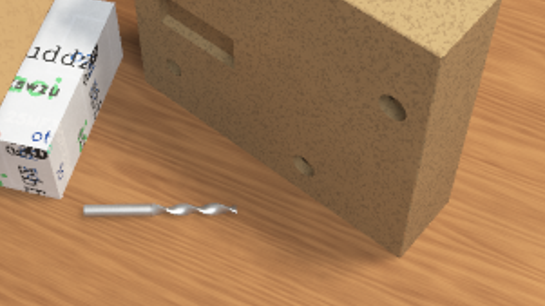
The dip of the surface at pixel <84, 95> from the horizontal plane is 89 deg.
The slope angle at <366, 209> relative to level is 90 deg.
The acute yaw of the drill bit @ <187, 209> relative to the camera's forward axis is 88 deg.
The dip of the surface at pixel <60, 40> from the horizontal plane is 0 deg.
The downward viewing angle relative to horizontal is 56 deg.
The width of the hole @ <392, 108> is 0.011 m.
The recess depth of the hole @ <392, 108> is 0.005 m.
